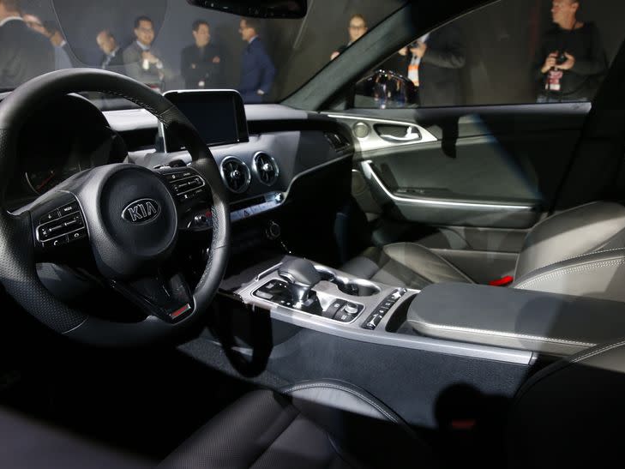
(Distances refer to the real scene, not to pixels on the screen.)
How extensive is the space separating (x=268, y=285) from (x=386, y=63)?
1.32 m

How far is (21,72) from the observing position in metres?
2.31

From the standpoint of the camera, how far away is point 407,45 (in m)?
2.38

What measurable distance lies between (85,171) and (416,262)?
144 centimetres

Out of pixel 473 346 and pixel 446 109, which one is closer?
pixel 473 346

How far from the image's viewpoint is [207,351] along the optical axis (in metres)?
1.67

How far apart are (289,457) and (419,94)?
209cm

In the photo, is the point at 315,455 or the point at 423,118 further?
the point at 423,118

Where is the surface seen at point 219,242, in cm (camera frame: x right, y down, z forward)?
(-22, 2, 125)

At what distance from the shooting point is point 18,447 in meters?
0.71

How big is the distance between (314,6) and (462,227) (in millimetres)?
5225

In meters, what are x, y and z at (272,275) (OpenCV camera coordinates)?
(-0.13, 0.13, 1.68)

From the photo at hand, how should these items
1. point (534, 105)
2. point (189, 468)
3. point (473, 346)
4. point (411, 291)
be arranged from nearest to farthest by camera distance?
1. point (189, 468)
2. point (473, 346)
3. point (411, 291)
4. point (534, 105)

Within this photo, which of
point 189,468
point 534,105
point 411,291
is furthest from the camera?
point 534,105

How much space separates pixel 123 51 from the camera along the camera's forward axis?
13.7 feet

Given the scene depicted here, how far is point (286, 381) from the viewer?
5.26 ft

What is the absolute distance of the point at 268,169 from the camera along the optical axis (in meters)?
2.00

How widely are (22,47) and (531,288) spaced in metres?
2.55

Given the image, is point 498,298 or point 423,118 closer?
point 498,298

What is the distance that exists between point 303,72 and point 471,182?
468 cm

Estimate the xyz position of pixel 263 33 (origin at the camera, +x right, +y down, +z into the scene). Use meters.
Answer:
(-0.58, -2.37, 6.27)

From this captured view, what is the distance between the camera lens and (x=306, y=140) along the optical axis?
2.34 metres

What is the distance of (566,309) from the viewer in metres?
1.15
